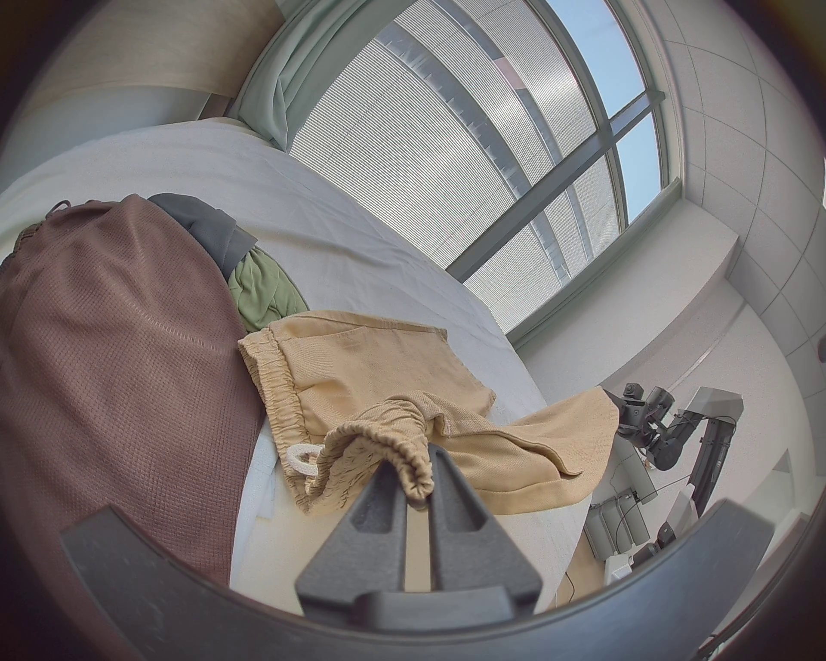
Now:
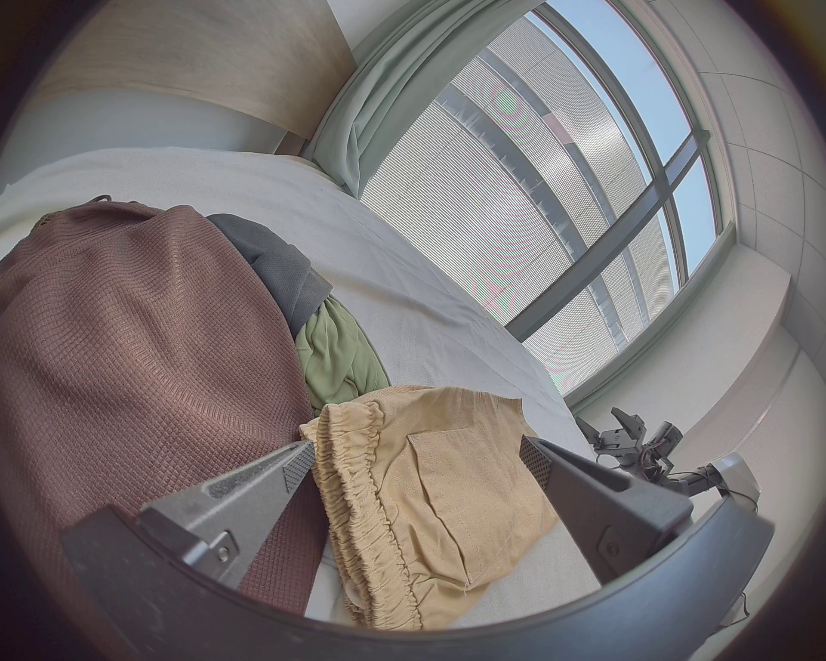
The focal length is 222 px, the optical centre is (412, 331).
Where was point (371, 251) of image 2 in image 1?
[298, 204]
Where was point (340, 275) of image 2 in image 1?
[267, 229]
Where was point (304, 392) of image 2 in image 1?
[238, 318]
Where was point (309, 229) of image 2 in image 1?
[235, 191]
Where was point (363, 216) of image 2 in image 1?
[292, 170]
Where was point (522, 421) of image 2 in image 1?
[446, 348]
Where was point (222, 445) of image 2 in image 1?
[183, 350]
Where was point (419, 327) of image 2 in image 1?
[344, 269]
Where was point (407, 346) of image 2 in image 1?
[331, 285]
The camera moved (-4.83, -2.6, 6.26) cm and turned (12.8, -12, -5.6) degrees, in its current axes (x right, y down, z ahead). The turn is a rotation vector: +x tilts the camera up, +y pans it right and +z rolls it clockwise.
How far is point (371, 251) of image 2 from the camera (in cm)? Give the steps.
In image 1: (298, 204)
Lens distortion: too large to triangulate
Depth by eye ≈ 51.5 cm
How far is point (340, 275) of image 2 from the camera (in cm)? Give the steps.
In image 1: (267, 229)
Lens distortion: too large to triangulate
Depth by eye ≈ 32.5 cm
